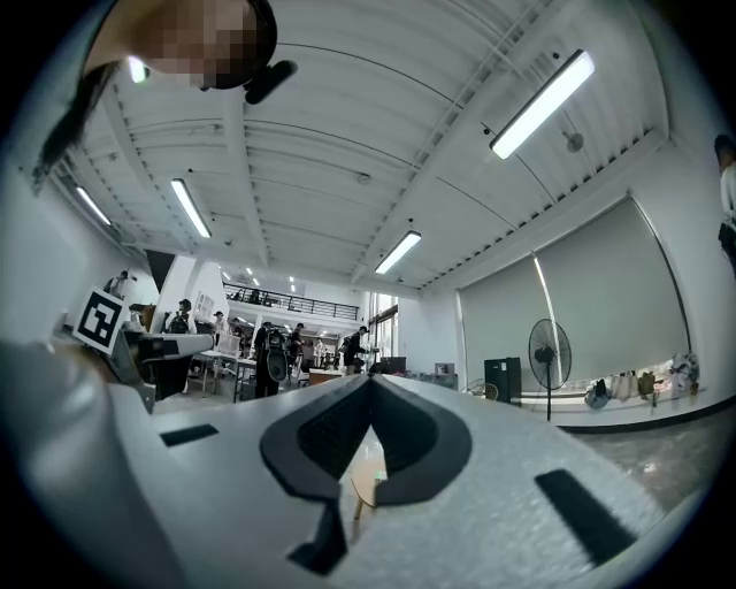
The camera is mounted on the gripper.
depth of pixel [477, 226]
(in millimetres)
2258 millimetres
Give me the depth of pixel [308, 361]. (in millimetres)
3862 millimetres
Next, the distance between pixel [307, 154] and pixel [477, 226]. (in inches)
95.5 inches
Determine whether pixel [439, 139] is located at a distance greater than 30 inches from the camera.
yes
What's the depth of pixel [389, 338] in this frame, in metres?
6.150 metres
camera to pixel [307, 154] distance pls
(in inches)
57.2 inches
